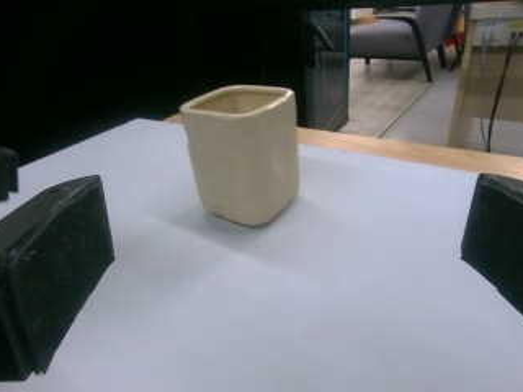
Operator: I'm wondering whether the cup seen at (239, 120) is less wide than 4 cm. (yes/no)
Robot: No.
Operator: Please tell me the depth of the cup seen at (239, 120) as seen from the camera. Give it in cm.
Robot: 26.6 cm.
